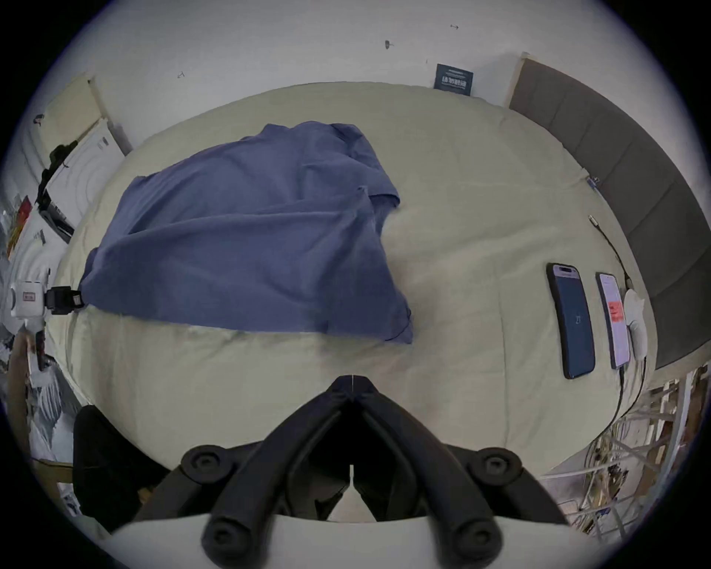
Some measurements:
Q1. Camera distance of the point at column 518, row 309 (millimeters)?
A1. 179 millimeters.

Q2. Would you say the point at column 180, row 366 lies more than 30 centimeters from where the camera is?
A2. No.

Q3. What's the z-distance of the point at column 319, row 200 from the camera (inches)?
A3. 8.8 inches.

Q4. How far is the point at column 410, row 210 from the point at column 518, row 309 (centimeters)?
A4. 16.3 centimeters.

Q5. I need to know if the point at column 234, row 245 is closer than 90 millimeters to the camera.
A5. No.

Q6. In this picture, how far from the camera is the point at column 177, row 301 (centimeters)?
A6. 17.8 centimeters.

